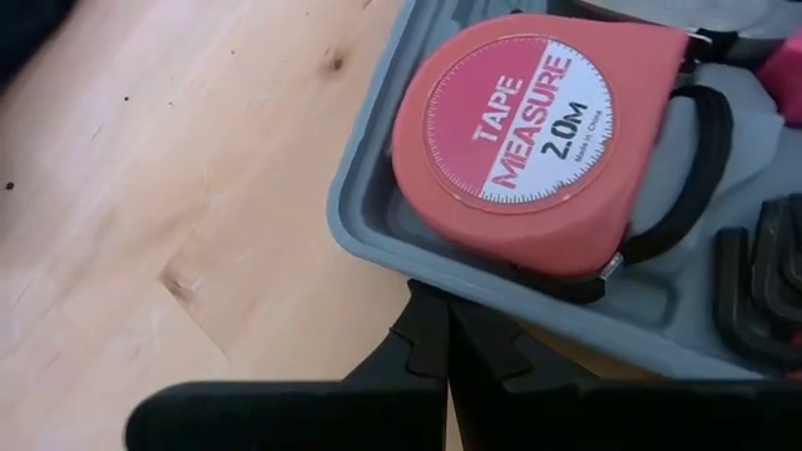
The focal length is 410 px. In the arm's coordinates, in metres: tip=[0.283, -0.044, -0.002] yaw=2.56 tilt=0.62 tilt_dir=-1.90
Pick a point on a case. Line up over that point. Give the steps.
Case: at (395, 256)
Spot straight below the gripper: (444, 303)
Gap right in the image ≈ -0.008 m
Gap up in the image ≈ 0.009 m
Image right, in the arm's axes = (cos(yaw), sin(yaw)) = (cos(2.56), sin(2.56)) = (-0.836, 0.549)
Image up, in the arm's axes = (-sin(yaw), cos(yaw)) = (-0.549, -0.836)
Move = gap right × image right + gap up × image up = -0.008 × (-0.836, 0.549) + 0.009 × (-0.549, -0.836) = (0.002, -0.012) m
Goal = tip + move = (0.283, -0.044) + (0.002, -0.012) = (0.285, -0.056) m
Distance to move = √(0.002² + (-0.012)²) = 0.012 m
Lined up before the move (within 0.02 m)? 0.012 < 0.02, so yes
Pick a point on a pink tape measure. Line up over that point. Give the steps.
Pink tape measure: at (526, 138)
Spot straight below the gripper: (444, 303)
Gap right in the image ≈ 0.022 m
Gap up in the image ≈ 0.029 m
Image right, in the arm's axes = (cos(yaw), sin(yaw)) = (cos(2.56), sin(2.56)) = (-0.836, 0.549)
Image up, in the arm's axes = (-sin(yaw), cos(yaw)) = (-0.549, -0.836)
Move = gap right × image right + gap up × image up = 0.022 × (-0.836, 0.549) + 0.029 × (-0.549, -0.836) = (-0.034, -0.012) m
Goal = tip + move = (0.283, -0.044) + (-0.034, -0.012) = (0.249, -0.056) m
Distance to move = √((-0.034)² + (-0.012)²) = 0.036 m
Lined up before the move (within 0.02 m)? 0.036 ≥ 0.02, so no
